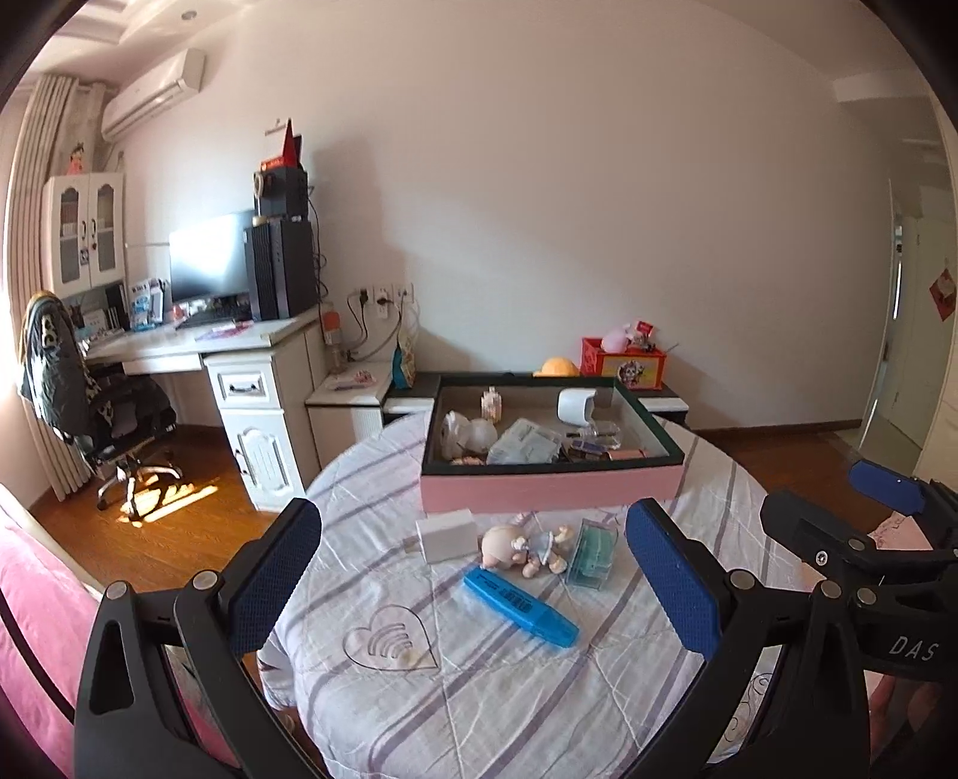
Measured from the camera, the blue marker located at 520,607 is 24.3 cm away.
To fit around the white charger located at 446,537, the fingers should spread 5.2 cm.
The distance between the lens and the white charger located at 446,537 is 30.0 cm.
